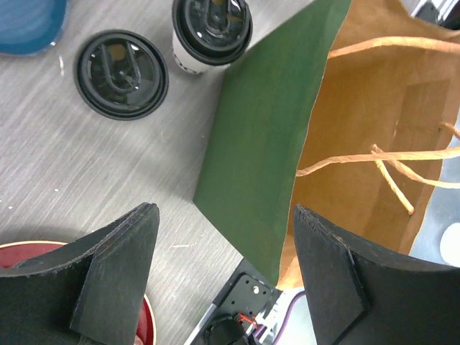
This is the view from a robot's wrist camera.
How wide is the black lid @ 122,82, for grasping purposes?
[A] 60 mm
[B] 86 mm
B
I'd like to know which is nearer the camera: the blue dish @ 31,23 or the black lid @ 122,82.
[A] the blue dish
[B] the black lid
B
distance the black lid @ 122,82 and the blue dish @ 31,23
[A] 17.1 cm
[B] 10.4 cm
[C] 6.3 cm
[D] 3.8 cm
A
